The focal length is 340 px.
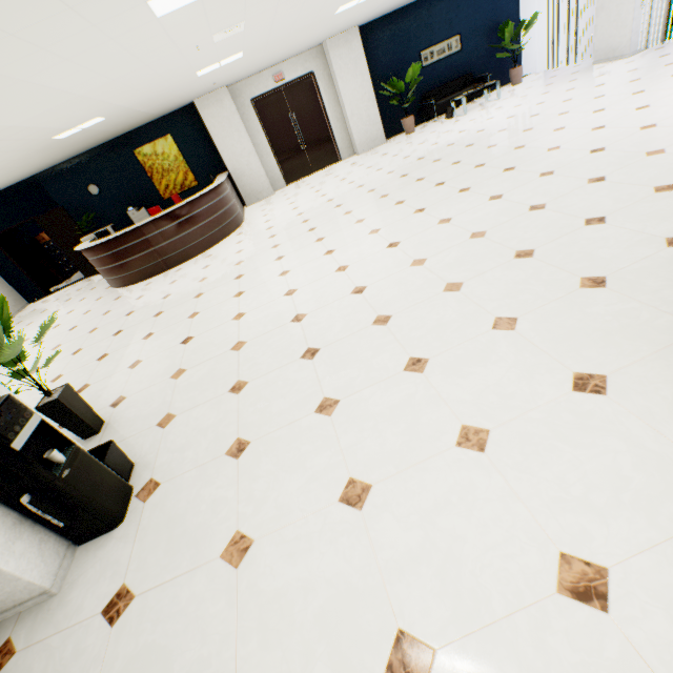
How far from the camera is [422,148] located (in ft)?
27.4

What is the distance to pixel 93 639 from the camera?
5.99 feet

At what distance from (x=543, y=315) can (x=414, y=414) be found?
4.11ft

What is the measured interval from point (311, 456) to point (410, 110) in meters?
12.3

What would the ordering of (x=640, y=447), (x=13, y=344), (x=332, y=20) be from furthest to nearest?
1. (x=332, y=20)
2. (x=13, y=344)
3. (x=640, y=447)

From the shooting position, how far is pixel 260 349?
3.58 m

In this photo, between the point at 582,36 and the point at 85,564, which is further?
the point at 582,36

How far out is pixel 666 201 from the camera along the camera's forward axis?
3.06 meters

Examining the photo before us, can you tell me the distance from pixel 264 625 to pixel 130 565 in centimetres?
107

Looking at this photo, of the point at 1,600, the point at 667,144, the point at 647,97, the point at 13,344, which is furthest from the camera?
the point at 647,97

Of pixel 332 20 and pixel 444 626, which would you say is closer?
pixel 444 626

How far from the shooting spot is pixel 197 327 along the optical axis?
465 cm

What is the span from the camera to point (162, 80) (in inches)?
229

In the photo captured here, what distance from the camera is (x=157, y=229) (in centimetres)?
743

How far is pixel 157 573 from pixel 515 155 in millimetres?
6889

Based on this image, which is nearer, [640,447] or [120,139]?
[640,447]

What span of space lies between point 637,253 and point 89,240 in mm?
10742

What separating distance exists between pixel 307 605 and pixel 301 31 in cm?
920

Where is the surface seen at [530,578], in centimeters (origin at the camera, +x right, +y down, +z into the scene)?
(80, 100, 138)

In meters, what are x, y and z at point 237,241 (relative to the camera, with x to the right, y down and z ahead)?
(-2.28, -2.18, 7.72)

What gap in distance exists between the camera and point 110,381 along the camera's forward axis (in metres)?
4.29

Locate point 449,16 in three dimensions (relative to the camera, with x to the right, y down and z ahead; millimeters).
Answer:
(3370, -9545, 10031)

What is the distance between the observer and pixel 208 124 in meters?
9.62
